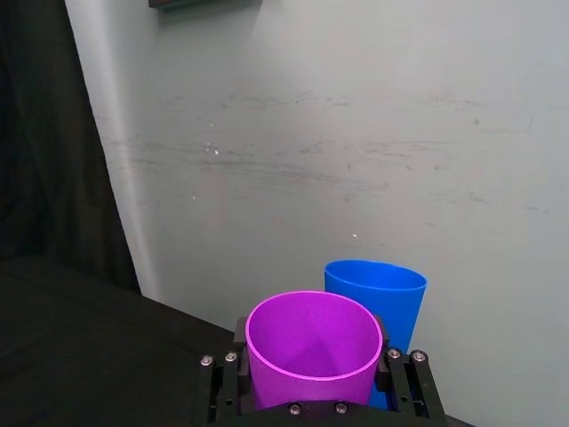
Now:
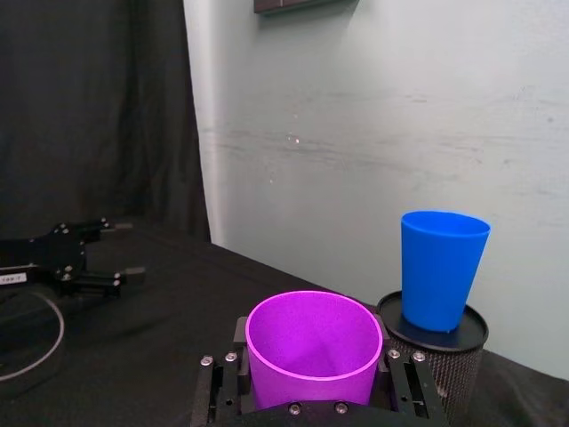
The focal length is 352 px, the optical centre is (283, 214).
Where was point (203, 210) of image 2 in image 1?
[120, 235]
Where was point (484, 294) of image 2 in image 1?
[425, 308]
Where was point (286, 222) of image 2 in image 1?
[215, 242]
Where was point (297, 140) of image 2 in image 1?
[216, 152]
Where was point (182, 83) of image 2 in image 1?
[75, 92]
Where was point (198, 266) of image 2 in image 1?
[94, 325]
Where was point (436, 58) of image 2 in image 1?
[354, 56]
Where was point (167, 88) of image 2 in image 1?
[56, 100]
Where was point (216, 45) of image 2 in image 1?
[114, 46]
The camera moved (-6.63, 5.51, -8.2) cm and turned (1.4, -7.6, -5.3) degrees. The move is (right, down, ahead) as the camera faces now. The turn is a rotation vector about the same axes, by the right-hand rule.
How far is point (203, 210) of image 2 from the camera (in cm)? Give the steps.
Same point in image 1: (120, 235)
Lens distortion: small
Corrected for the turn = (120, 235) rotated by (-1.4, 7.6, 5.3) degrees = (172, 230)
Disparity in x = 172 - 203 = -31 px
Pixels from centre = 172 - 283 = -111 px
Depth = (focal length * move right - pixels from centre * move ahead) / disparity = (352 * (-6.63) - (-111) * (-8.2)) / (-31) = (-2333.76 - 910.2) / (-31) = -3243.96 / (-31) = 104.6 cm
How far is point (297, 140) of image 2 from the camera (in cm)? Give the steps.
Same point in image 1: (216, 152)
Lens distortion: small
Corrected for the turn = (216, 152) rotated by (-1.4, 7.6, 5.3) degrees = (269, 158)
Disparity in x = 269 - 297 = -28 px
Pixels from centre = 269 - 283 = -14 px
Depth = (focal length * move right - pixels from centre * move ahead) / disparity = (352 * (-6.63) - (-14) * (-8.2)) / (-28) = (-2333.76 - 114.8) / (-28) = -2448.56 / (-28) = 87.4 cm
